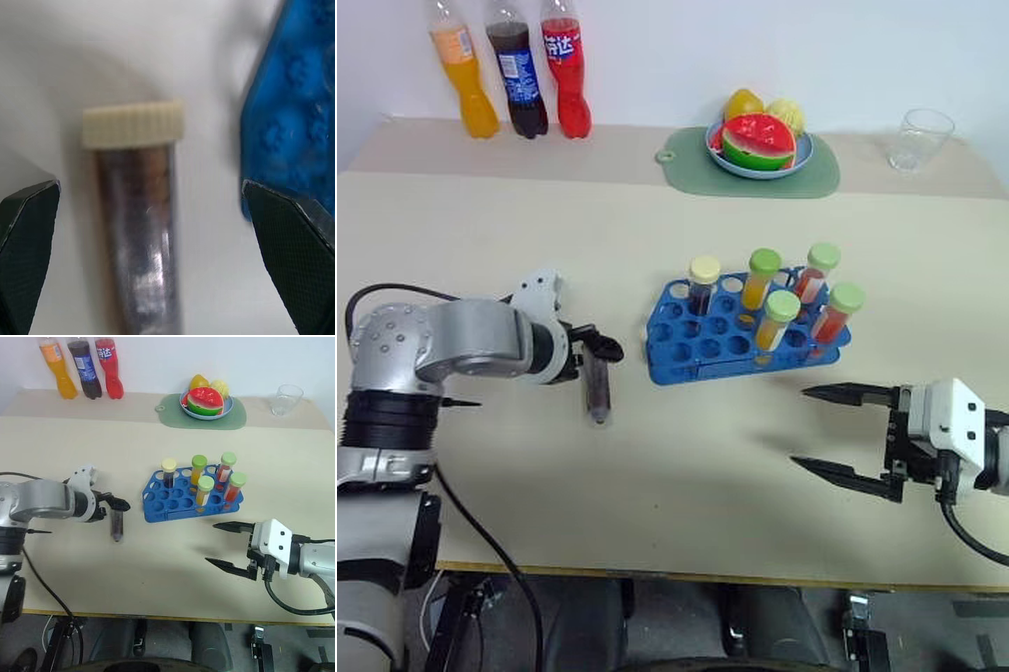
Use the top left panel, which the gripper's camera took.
Checking: how far is the pale cap @ column 132, row 124 from my camera right now (centimeters)? Answer in JSON.
Answer:
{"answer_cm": 9.2}
width of the pale cap @ column 132, row 124 (centimeters)? Answer in JSON.
Answer:
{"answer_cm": 1.5}
